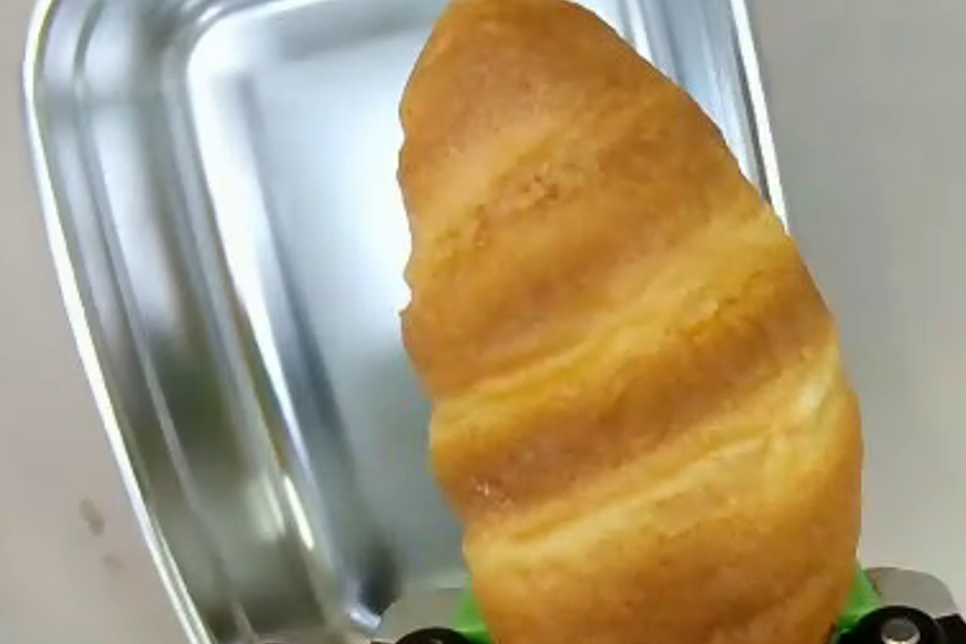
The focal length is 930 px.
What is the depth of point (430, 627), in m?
0.112
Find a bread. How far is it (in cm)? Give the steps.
Pixel: (622, 336)
Edges: (433, 457), (842, 365)
Apparent span = sqrt((842 - 433)^2 + (457 - 365)^2) = 419 px
Actual span ≈ 4.9 cm
Distance from the camera = focal length * actual span / apparent span = 930 * 4.9 / 419 = 10.9 cm
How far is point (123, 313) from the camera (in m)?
0.164
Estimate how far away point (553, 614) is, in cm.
10.0
